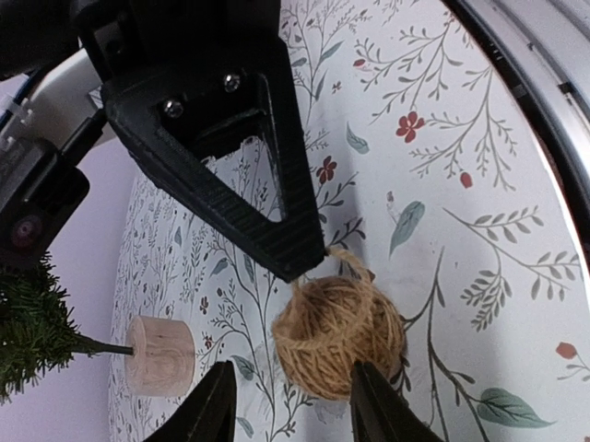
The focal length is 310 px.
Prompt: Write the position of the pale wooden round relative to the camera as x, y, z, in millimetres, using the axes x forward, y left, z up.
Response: (239, 116, -132)

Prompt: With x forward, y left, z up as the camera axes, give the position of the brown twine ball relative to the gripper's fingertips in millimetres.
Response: (22, -17, 11)

